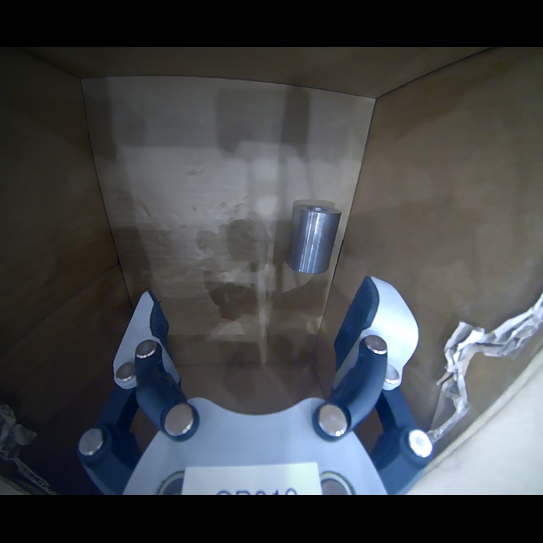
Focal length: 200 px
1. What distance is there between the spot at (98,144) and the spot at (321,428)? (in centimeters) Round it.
23 cm.
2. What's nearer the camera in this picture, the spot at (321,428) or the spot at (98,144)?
The spot at (321,428).
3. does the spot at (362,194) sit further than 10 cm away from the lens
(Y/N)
Y.
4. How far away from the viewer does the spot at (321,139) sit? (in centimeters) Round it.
16 cm.
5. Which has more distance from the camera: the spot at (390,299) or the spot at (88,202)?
The spot at (88,202).
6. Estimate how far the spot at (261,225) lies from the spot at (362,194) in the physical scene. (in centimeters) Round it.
9 cm.
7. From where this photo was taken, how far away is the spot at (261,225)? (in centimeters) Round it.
19 cm.
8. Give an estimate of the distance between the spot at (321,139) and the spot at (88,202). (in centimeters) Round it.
19 cm.
